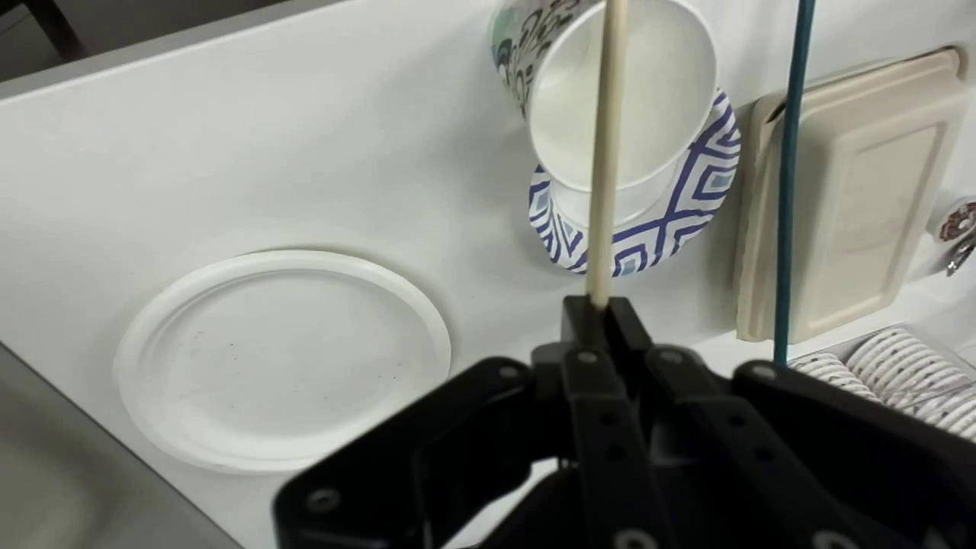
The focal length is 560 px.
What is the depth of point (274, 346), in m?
0.403
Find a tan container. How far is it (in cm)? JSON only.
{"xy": [862, 206], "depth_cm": 38.7}
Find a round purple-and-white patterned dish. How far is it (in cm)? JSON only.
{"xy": [717, 179], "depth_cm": 39.0}
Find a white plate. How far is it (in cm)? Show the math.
Pixel: (282, 366)
Edge pixels: (144, 435), (400, 275)
Apparent size = sqrt((400 - 144)^2 + (435 - 275)^2) = 302 px
Actual size: about 22.0 cm
Distance = focal length * actual size / apparent size = 560 * 22.0 / 302 = 40.8 cm
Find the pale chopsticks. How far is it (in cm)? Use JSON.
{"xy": [606, 153], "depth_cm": 15.8}
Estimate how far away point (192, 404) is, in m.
0.412
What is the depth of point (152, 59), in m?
0.279
